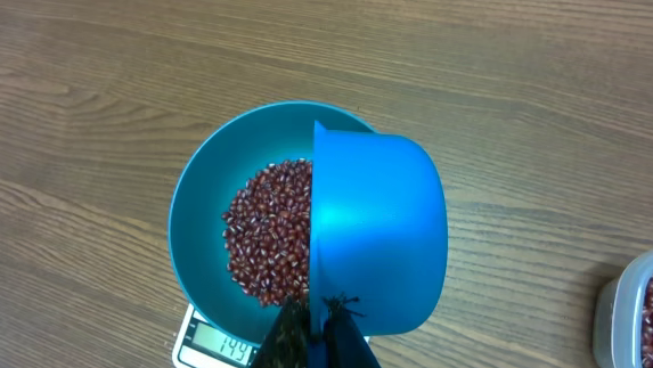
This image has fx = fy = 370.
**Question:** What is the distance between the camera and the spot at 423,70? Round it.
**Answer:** 0.38m.

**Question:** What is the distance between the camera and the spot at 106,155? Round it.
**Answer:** 0.39m.

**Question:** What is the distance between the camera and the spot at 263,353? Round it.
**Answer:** 0.06m.

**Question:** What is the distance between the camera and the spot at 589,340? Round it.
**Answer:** 0.29m.

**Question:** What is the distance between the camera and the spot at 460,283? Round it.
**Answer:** 0.32m.

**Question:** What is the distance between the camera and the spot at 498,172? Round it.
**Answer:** 0.34m.

